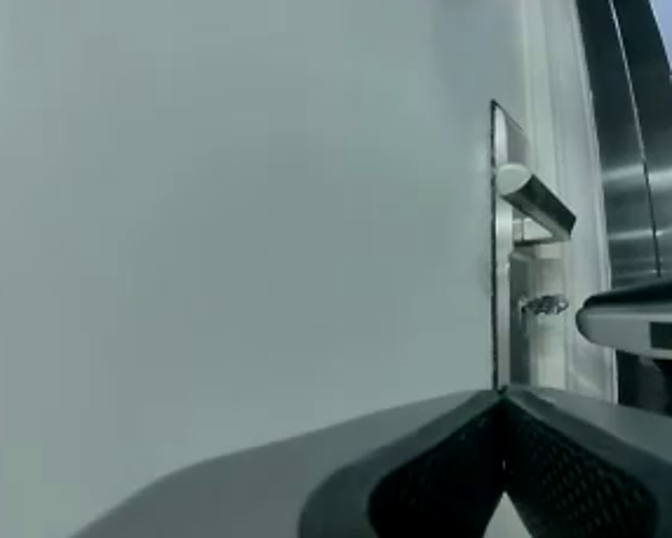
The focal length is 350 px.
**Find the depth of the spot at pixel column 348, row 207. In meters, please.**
It's 0.184 m away.

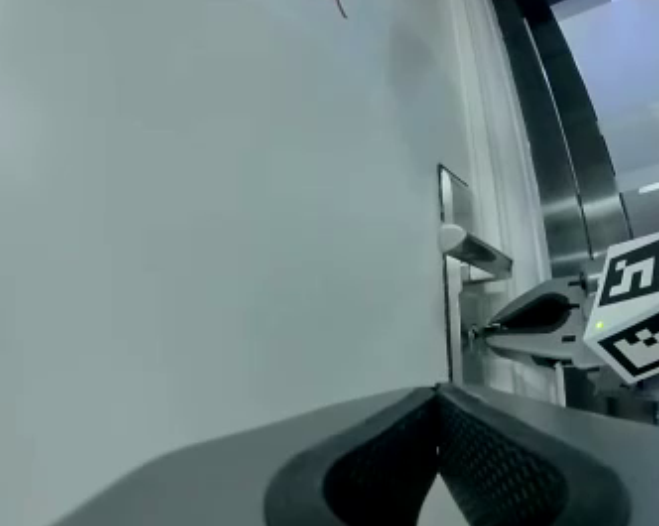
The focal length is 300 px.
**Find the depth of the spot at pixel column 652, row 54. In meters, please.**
It's 0.394 m away.

